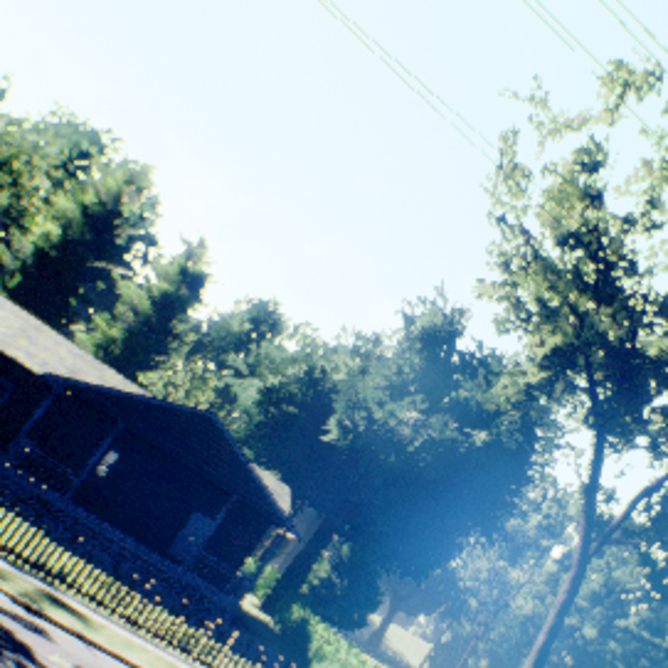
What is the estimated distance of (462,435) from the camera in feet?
148

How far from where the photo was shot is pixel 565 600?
2402 cm

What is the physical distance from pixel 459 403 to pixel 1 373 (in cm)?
2468

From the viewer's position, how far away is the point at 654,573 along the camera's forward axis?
25.1 m

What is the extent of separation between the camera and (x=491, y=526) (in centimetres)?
5968

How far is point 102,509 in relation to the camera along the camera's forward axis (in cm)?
3503

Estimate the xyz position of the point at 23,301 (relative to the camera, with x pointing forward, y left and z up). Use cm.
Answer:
(6806, 2399, 176)

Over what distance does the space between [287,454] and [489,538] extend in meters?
20.9

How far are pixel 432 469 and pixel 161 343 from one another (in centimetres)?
3714

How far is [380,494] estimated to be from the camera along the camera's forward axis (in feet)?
160

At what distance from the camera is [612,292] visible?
24144 mm

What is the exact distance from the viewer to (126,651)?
54.0ft

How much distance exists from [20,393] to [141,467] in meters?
5.64

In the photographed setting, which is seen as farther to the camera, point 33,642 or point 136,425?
point 136,425

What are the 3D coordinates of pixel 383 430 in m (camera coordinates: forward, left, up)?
(44.79, -2.97, -5.71)

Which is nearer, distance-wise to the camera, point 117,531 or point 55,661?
point 55,661

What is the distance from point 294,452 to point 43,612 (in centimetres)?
3368

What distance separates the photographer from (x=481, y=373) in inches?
1988

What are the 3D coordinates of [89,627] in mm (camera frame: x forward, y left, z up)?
(16764, 5068, -6283)

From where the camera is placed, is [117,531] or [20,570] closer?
[20,570]

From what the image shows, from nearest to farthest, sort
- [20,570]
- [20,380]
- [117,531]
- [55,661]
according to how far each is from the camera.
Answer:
[55,661], [20,570], [117,531], [20,380]

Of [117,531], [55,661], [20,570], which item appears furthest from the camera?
[117,531]

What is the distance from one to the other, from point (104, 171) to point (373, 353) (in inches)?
1168
